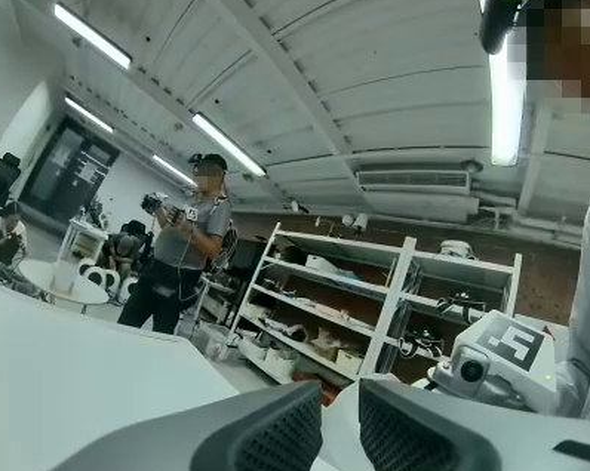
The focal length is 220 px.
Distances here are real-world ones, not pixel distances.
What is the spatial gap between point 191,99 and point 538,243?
5232 mm

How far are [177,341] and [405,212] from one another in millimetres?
3094

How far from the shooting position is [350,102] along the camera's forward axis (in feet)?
7.31

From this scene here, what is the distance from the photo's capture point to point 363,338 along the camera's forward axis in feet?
8.10

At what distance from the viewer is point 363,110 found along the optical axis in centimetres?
223.4

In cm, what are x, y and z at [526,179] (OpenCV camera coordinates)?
(222.6, -66.3, 151.8)

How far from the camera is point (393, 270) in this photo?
2428mm

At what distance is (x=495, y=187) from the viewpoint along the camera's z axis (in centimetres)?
205.8

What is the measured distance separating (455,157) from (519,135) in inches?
38.62

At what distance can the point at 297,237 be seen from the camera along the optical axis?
3372 millimetres

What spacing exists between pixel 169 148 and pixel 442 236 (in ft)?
19.77

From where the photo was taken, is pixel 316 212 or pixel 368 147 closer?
pixel 368 147

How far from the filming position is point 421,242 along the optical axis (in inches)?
111.68

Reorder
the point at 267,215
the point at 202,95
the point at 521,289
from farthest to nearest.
the point at 267,215 → the point at 202,95 → the point at 521,289

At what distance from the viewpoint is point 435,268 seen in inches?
85.81

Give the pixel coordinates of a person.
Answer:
(187,246)

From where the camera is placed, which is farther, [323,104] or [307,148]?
[307,148]

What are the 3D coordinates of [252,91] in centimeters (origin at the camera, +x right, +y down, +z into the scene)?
(-56.8, -179.3, 266.5)
